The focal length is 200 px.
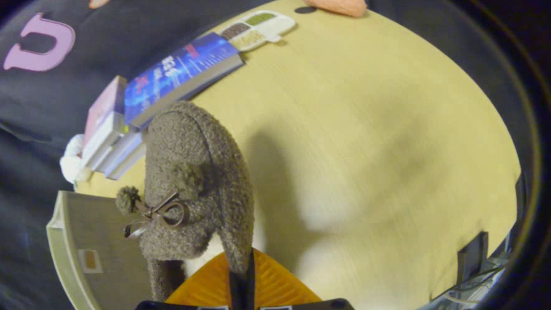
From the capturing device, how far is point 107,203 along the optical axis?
23.8 centimetres

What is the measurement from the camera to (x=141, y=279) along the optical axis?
19.6cm

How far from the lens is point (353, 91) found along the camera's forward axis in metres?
0.257

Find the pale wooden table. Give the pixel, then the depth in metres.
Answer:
[369, 132], 0.231 metres

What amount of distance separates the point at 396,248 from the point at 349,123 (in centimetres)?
17.8

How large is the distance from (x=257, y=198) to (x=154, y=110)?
0.884 ft

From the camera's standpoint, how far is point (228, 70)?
0.341 metres

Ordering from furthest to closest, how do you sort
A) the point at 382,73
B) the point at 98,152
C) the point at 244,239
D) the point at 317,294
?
1. the point at 98,152
2. the point at 382,73
3. the point at 317,294
4. the point at 244,239

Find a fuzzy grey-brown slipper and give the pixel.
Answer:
[196, 187]

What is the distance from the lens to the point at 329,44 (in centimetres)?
30.2

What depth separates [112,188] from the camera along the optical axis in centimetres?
38.0

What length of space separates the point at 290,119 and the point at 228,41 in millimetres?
279

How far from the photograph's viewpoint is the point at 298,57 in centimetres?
31.1

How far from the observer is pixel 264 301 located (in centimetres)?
7.0

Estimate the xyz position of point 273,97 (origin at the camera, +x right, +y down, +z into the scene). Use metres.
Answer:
(0.000, -0.099, 0.296)

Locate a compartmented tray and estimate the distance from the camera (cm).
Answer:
(262,29), 35.9 cm

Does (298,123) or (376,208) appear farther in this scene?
(298,123)

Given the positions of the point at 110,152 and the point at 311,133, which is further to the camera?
the point at 110,152

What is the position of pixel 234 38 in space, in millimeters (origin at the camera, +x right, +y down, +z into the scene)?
(-75, -297, 373)

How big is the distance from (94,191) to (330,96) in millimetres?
662

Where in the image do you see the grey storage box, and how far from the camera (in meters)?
(96,255), 0.156 meters
